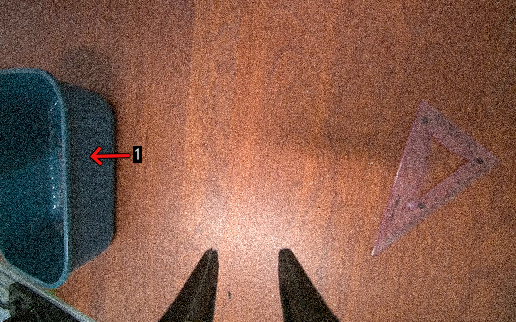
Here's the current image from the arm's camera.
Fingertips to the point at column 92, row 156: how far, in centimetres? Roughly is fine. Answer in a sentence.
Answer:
The fingertips are 23 cm from the point at column 92, row 156.
